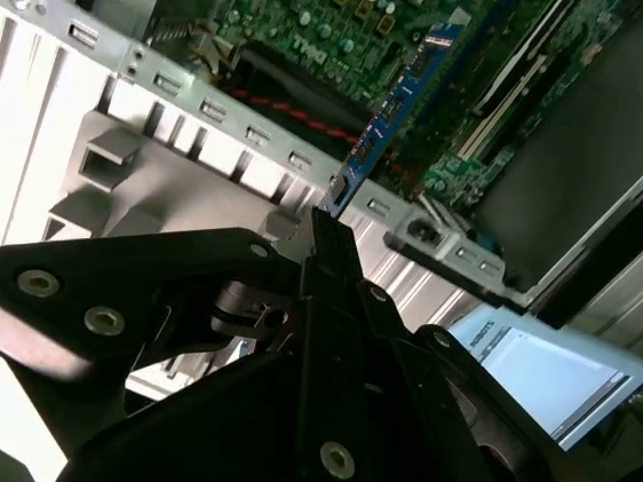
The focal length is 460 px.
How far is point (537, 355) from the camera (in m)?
0.440
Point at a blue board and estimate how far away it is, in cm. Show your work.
Pixel: (391, 110)
Endpoints: (328, 211), (452, 22)
Size in the image = sqrt((452 - 328)^2 + (211 - 22)^2) = 226 px
Actual size ≈ 8.5 cm
Depth = focal length * actual size / size in the image = 460 * 8.5 / 226 = 17.3 cm
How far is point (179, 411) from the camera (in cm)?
7.0
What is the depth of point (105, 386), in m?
0.073
